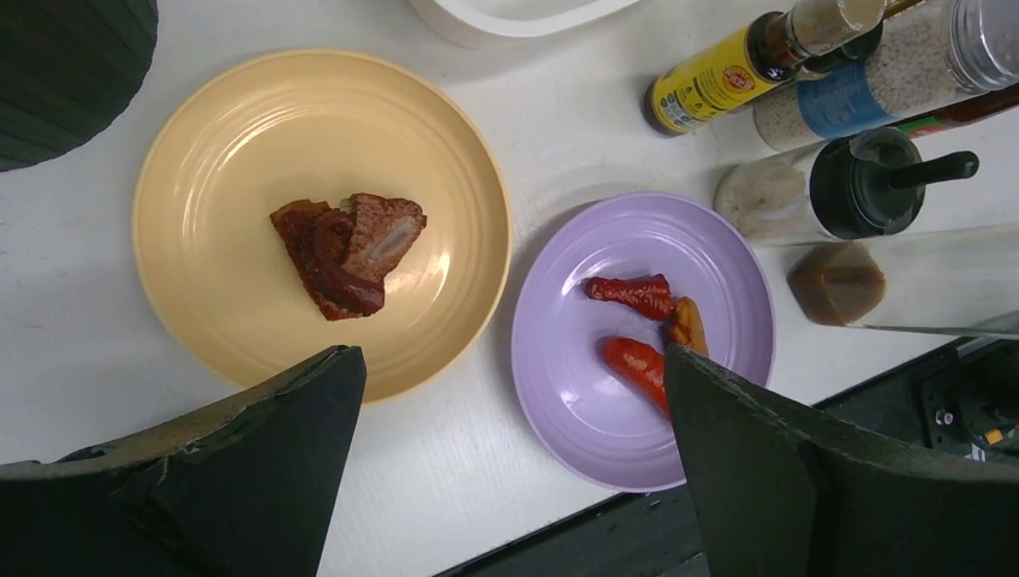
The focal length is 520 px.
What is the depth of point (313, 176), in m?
0.304
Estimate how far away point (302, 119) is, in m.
0.299
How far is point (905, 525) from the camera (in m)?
0.056
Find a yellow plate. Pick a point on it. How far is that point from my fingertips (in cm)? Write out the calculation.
Where the fingertips would meet: pixel (511, 358), depth ≈ 14.9 cm
Yellow plate: pixel (316, 125), depth ≈ 30.2 cm
Forward = object depth - fingertip depth = 30.2 - 14.9 = 15.3 cm
Right of the fingertips ≈ -11.5 cm
Down from the fingertips ≈ -11.6 cm
Distance = √(forward² + right² + down²) = √(15.3² + (-11.5)² + (-11.6)²) = 22.4 cm
